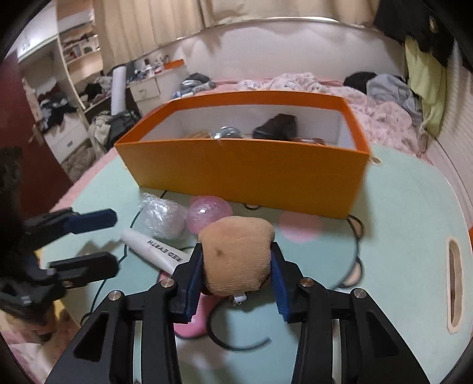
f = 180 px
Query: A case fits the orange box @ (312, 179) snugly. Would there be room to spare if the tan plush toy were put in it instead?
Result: yes
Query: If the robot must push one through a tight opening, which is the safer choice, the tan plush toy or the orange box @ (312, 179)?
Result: the tan plush toy
